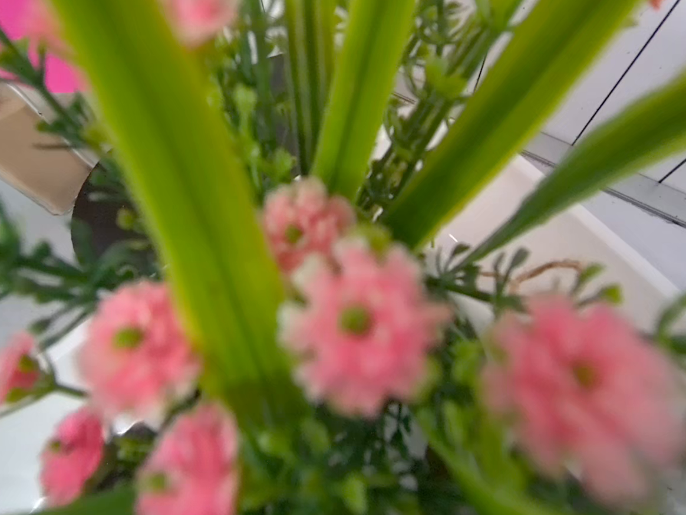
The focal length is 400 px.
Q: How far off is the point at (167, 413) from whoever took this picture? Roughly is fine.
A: Its depth is about 2 in.
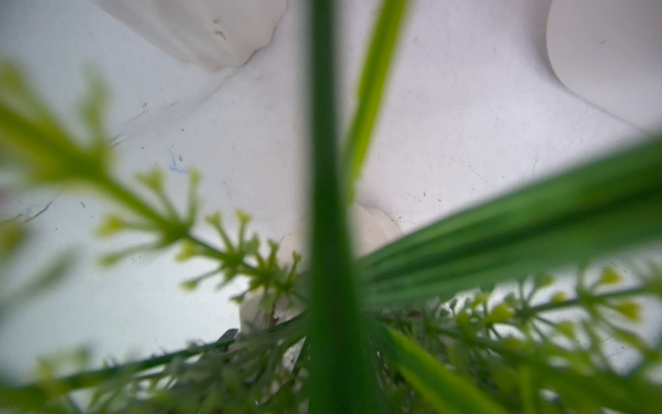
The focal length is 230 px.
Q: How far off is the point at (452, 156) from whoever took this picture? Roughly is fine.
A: Its depth is about 6 in.
